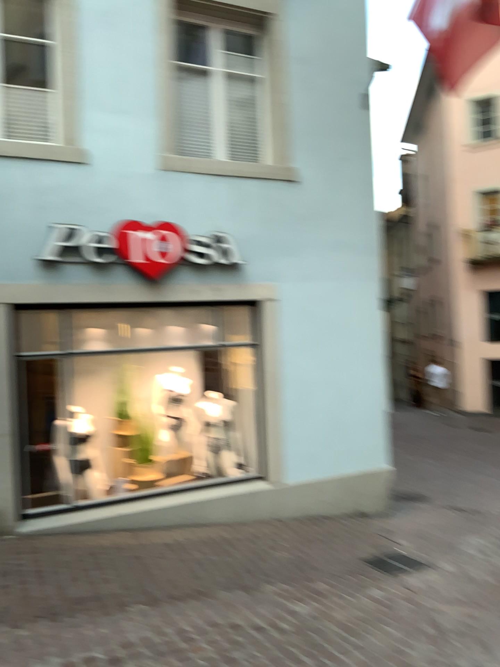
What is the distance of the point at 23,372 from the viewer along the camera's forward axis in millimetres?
4574

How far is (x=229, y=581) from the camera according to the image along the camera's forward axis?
3930 mm

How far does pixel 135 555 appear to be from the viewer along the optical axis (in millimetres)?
4238

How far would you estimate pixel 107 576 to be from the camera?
3.82 metres

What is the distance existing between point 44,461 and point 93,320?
4.14 feet

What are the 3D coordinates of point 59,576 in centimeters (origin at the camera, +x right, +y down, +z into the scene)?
(-127, 168, 375)

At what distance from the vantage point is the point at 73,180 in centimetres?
478

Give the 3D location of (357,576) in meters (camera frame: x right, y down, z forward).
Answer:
(0.82, 1.90, 4.24)

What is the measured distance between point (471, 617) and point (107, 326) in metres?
3.58

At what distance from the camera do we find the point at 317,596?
379 cm

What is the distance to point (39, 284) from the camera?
461 cm

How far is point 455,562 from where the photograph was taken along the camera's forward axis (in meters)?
4.68

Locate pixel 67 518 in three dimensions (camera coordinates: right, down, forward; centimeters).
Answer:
(-154, 164, 473)

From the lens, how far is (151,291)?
16.1ft
